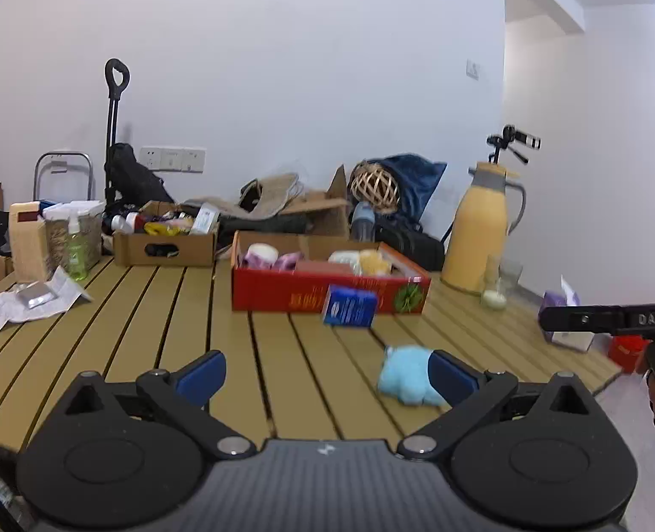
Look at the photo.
is the camera less than 1 metre away from the spot at pixel (x=546, y=248)
No.
is the camera less than 4 metres away from the spot at pixel (x=554, y=253)
Yes.
is the camera less than 0.3 metres away from the spot at pixel (x=441, y=386)
Yes.
is the camera less than 0.4 metres away from the spot at pixel (x=473, y=241)
No.
